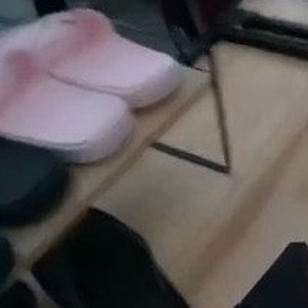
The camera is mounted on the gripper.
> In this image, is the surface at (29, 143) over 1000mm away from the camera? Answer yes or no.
no
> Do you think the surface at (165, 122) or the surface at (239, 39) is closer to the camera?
I'd say the surface at (165, 122).
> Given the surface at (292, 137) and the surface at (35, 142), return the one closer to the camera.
Looks like the surface at (35, 142).
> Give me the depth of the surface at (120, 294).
Estimated at 501mm.
